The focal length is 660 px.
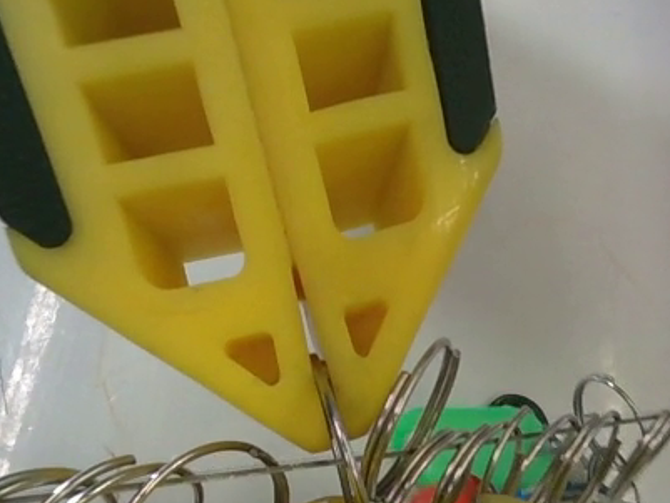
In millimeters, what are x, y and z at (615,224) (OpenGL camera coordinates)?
(107, 10, -240)

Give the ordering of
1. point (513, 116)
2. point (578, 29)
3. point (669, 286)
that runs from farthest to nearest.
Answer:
point (578, 29) → point (513, 116) → point (669, 286)

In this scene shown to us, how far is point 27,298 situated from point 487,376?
0.461 feet

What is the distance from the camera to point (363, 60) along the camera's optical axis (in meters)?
0.073

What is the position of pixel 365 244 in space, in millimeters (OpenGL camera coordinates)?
(3, 1, -70)

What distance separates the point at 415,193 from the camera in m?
0.073

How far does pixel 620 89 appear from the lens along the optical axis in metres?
0.273

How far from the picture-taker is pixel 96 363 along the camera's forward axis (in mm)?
195

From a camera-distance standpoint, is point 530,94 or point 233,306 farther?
point 530,94

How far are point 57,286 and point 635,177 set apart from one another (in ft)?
0.784

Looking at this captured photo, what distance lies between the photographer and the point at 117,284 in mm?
67

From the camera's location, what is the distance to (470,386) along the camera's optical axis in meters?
0.204

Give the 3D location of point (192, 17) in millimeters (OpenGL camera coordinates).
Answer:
(-13, 22, -65)

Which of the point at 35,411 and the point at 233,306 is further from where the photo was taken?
the point at 35,411

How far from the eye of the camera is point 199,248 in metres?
0.081

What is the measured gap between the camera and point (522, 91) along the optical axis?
265 mm

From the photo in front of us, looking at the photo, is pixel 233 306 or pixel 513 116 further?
pixel 513 116

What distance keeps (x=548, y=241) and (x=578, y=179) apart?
33 mm

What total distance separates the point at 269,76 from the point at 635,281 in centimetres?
20.2

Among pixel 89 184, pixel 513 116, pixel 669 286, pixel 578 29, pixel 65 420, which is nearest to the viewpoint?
pixel 89 184

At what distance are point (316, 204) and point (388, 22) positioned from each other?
2.0 centimetres

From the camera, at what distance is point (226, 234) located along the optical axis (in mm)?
79

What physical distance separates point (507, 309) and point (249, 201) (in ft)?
0.547
